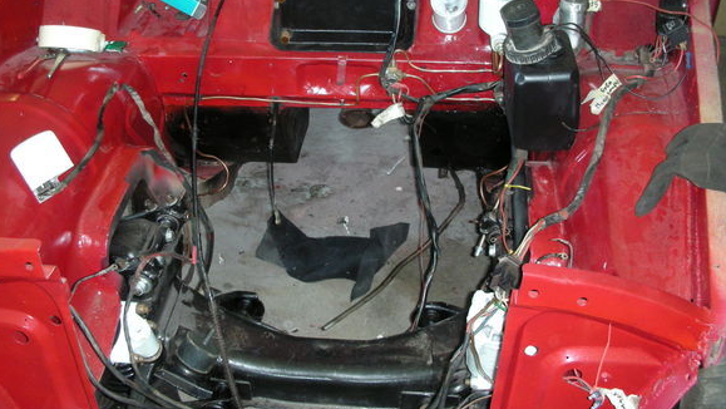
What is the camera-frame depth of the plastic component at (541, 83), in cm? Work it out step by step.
Edge pixels: (551, 30), (551, 152)
Real size across the line of sight ≈ 20.7 cm
Size in the image = 152 - 30 = 122 px
Focal length ≈ 810 px
Depth = focal length · real size / size in the image = 810 · 20.7 / 122 = 137.4 cm
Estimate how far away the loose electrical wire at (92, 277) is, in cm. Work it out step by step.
Edge pixels: (70, 291), (118, 264)
Real size across the line of sight ≈ 8.6 cm
Size in the image = √((118 - 70)² + (291 - 264)²) = 55 px
Depth = focal length · real size / size in the image = 810 · 8.6 / 55 = 126.7 cm
